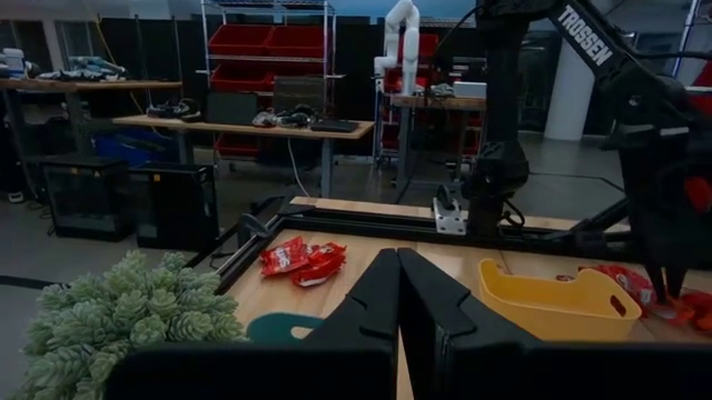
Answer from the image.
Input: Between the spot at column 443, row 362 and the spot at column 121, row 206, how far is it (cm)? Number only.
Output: 286.5
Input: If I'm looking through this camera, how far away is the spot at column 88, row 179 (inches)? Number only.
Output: 91.8
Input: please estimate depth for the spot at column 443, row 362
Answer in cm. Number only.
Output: 6.2
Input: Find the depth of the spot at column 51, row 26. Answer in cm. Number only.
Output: 397.5
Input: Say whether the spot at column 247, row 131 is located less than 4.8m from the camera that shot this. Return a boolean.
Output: true
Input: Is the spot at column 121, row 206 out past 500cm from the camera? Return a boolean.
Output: false
